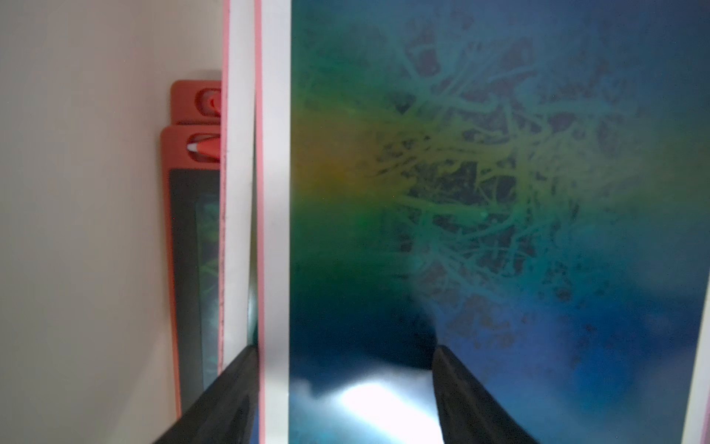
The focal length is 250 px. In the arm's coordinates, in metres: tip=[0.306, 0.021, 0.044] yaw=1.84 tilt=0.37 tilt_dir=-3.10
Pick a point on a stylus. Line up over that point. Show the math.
Stylus: at (203, 148)
Going straight down, the gripper lands at: (350, 359)
Gap right in the image ≈ -0.060 m
Gap up in the image ≈ 0.077 m
Image right, in the arm's axes = (cos(yaw), sin(yaw)) = (cos(1.84), sin(1.84)) = (-0.266, 0.964)
Image up, in the arm's axes = (-sin(yaw), cos(yaw)) = (-0.964, -0.266)
Move = gap right × image right + gap up × image up = -0.060 × (-0.266, 0.964) + 0.077 × (-0.964, -0.266) = (-0.058, -0.078) m
Goal = tip + move = (0.306, 0.021) + (-0.058, -0.078) = (0.248, -0.057) m
Distance to move = √((-0.058)² + (-0.078)²) = 0.097 m
Lined up already (within 0.02 m)? 0.097 ≥ 0.02, so no
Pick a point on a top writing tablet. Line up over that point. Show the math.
Top writing tablet: at (499, 192)
Going straight down, the gripper lands at: (350, 359)
Gap right in the image ≈ 0.052 m
Gap up in the image ≈ 0.059 m
Image right, in the arm's axes = (cos(yaw), sin(yaw)) = (cos(1.84), sin(1.84)) = (-0.266, 0.964)
Image up, in the arm's axes = (-sin(yaw), cos(yaw)) = (-0.964, -0.266)
Move = gap right × image right + gap up × image up = 0.052 × (-0.266, 0.964) + 0.059 × (-0.964, -0.266) = (-0.071, 0.034) m
Goal = tip + move = (0.306, 0.021) + (-0.071, 0.034) = (0.235, 0.055) m
Distance to move = √((-0.071)² + 0.034²) = 0.079 m
Lined up already (within 0.02 m)? 0.079 ≥ 0.02, so no
